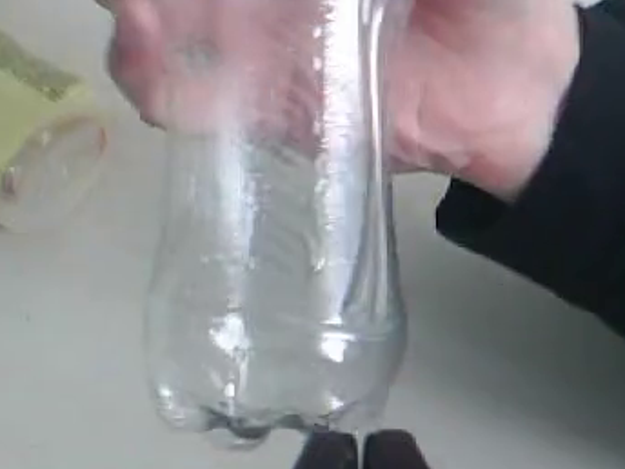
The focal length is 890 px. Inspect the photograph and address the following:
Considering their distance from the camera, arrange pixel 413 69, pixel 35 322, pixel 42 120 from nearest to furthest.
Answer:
pixel 413 69 < pixel 42 120 < pixel 35 322

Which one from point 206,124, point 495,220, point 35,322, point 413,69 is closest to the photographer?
point 206,124

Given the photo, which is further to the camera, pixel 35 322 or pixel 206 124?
pixel 35 322

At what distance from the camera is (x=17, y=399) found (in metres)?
0.371

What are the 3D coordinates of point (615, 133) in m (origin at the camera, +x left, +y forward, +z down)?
(-0.085, 0.250, -0.028)

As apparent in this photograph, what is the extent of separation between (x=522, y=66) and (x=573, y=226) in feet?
0.176

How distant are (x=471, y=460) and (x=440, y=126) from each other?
0.186 meters

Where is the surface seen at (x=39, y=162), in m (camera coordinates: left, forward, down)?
(0.105, 0.353, -0.028)

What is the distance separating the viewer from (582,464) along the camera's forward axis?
0.373 m

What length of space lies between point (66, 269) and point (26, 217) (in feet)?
0.097

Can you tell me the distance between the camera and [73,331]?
0.380 metres

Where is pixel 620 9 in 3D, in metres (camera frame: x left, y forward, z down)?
(-0.094, 0.273, -0.069)

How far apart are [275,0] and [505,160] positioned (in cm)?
10.0

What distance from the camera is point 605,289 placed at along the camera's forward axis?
0.275m

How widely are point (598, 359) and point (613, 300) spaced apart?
0.118 m

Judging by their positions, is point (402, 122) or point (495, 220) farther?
point (495, 220)

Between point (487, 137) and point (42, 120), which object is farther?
point (42, 120)

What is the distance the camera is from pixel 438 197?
0.405m

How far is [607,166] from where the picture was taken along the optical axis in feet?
0.824

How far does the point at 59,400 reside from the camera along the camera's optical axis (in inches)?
14.63

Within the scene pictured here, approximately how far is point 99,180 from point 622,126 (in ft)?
0.768

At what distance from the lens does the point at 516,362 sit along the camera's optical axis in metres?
0.385

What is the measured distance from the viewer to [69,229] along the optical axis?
15.45 inches
